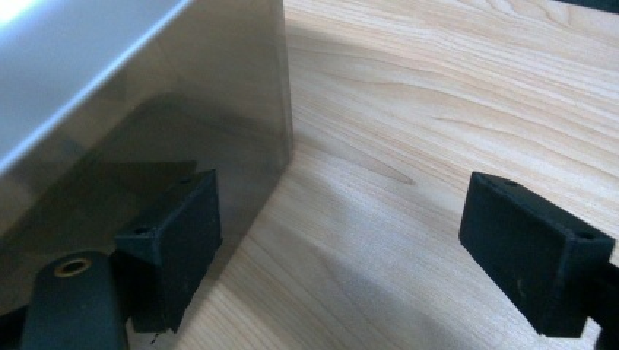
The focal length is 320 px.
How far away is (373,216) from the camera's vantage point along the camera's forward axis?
0.524ft

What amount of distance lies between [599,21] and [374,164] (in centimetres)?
19.1

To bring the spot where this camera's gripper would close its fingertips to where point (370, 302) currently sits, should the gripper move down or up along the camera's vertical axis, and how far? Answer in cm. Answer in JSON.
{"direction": "down", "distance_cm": 5.0}

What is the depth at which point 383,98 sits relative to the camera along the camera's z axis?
200mm

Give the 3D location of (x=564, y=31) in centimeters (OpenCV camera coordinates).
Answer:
(17.3, -9.7, 21.3)

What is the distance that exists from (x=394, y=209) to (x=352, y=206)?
0.021m

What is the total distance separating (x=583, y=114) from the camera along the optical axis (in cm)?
17.7

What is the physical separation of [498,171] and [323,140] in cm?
9.5

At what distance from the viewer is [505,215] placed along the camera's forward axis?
0.073 meters

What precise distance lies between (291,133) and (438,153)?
3.23 inches

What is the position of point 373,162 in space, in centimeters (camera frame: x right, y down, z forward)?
(3.5, -0.7, 17.6)

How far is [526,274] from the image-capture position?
0.067m

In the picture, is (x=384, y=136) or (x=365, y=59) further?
(x=365, y=59)

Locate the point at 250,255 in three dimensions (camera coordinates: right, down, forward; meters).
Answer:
(-0.029, 0.040, 0.156)

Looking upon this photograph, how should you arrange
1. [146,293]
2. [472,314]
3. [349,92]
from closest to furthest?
[146,293] < [472,314] < [349,92]

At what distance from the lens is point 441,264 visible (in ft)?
0.472

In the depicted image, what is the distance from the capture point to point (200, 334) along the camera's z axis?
0.140 m

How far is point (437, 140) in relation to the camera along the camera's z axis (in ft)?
0.587

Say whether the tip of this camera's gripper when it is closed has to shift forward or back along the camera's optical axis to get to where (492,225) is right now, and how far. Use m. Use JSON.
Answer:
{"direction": "back", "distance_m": 0.035}

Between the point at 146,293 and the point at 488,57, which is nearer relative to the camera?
the point at 146,293

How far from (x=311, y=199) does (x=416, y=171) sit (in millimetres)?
58

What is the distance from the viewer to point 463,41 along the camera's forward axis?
8.61 inches

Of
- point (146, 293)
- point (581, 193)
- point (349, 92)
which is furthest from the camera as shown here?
point (349, 92)

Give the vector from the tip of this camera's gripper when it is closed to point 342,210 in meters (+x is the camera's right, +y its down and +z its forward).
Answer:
(0.008, 0.012, 0.051)

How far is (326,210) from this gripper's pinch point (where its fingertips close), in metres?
0.053

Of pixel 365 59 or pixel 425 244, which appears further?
pixel 365 59

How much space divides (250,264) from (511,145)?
152 millimetres
